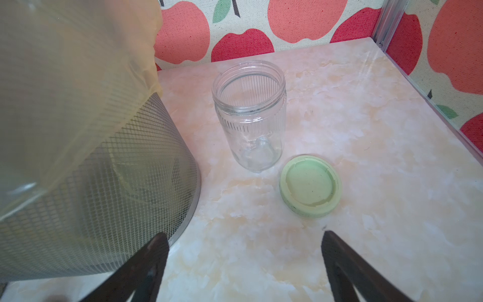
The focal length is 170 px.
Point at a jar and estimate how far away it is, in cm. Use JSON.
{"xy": [260, 121], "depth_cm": 17.5}
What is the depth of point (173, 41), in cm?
46.5
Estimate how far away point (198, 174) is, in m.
0.270
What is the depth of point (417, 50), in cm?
37.5
